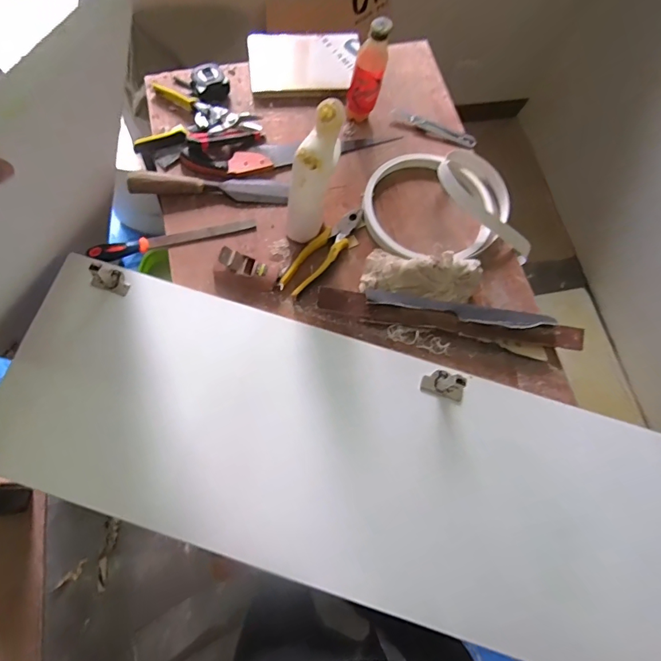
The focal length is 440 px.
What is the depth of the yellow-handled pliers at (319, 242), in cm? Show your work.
Edges: (280, 290), (363, 211)
Physical size parallel to the image plane ≈ 19.8 cm
Apparent size = √((363 − 280)² + (290 − 211)²) = 115 px
Depth = focal length × physical size ÷ apparent size = 440 × 19.8 ÷ 115 = 75.8 cm
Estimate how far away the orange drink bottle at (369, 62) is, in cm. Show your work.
Edges: (383, 16), (355, 122)
Physical size parallel to the image plane ≈ 19.5 cm
Apparent size = √((383 − 355)² + (122 − 16)²) = 110 px
Depth = focal length × physical size ÷ apparent size = 440 × 19.5 ÷ 110 = 78.0 cm
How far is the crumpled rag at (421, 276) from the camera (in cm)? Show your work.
Edges: (364, 266), (481, 280)
Physical size parallel to the image plane ≈ 19.7 cm
Apparent size = √((481 − 364)² + (280 − 266)²) = 118 px
Depth = focal length × physical size ÷ apparent size = 440 × 19.7 ÷ 118 = 73.5 cm
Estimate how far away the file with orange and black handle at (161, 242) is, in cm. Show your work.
Edges: (87, 256), (256, 226)
Physical size parallel to the image plane ≈ 30.4 cm
Apparent size = √((256 − 87)² + (256 − 226)²) = 172 px
Depth = focal length × physical size ÷ apparent size = 440 × 30.4 ÷ 172 = 77.8 cm
